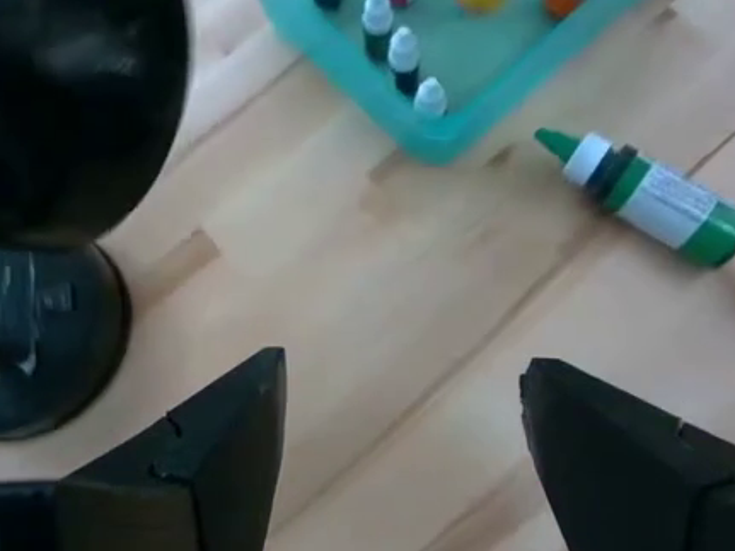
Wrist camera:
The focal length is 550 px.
Can you tell how far point <701, 190> is from the camera?

About 28.5 cm.

Relative to the camera, is point <454, 164> farther off than point <275, 413>? Answer yes or no.

Yes.

I want to know how far point <631, 323> is from point <454, 164>.

About 13.5 cm.

distance camera point <631, 323>

About 30.2 cm.

how much further is point <232, 94> than point <425, 475> from the cam

About 7.2 cm.

So how far away from us is point <74, 135> in this picture?

About 16.2 cm.

How long would a straight line from point <701, 190> to point <275, 413> be?

About 27.7 cm.

